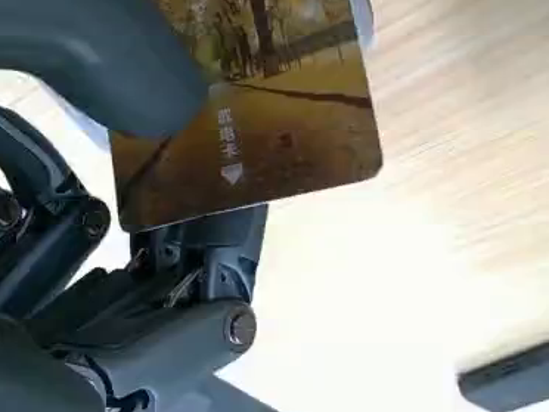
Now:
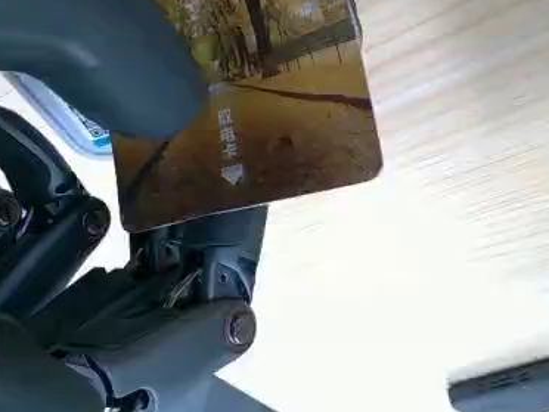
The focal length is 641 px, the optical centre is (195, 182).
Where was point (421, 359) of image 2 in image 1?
[429, 351]
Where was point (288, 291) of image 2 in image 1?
[298, 288]
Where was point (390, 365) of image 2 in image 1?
[399, 359]
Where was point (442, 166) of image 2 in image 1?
[443, 147]
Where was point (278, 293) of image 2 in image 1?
[288, 290]
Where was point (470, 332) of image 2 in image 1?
[476, 319]
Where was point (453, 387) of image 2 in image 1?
[463, 378]
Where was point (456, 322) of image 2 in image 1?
[462, 309]
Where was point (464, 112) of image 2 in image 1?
[463, 92]
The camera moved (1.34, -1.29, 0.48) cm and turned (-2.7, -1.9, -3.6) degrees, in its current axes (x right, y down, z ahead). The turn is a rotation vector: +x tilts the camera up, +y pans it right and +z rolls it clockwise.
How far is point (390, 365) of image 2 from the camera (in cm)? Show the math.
Match in image 1: (399, 359)
Lens distortion: small
Without the rotation = (399, 359) rotated by (2.7, 1.9, 3.6) degrees = (409, 342)
Parallax in y = 342 - 365 = -23 px
Pixels from centre = 342 - 182 = 160 px
Depth = (focal length · move down - pixels from centre · move ahead) / parallax = (641 · (-1.29) - 160 · 0.48) / (-23) = (-826.89 - 76.8) / (-23) = -903.69 / (-23) = 39.3 cm
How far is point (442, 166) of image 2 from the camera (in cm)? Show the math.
Match in image 1: (443, 147)
Lens distortion: small
Without the rotation = (443, 147) rotated by (2.7, 1.9, 3.6) degrees = (471, 133)
Parallax in y = 133 - 166 = -33 px
Pixels from centre = 133 - 182 = -49 px
Depth = (focal length · move down - pixels from centre · move ahead) / parallax = (641 · (-1.29) - (-49) · 0.48) / (-33) = (-826.89 - (-23.52)) / (-33) = -803.37 / (-33) = 24.3 cm
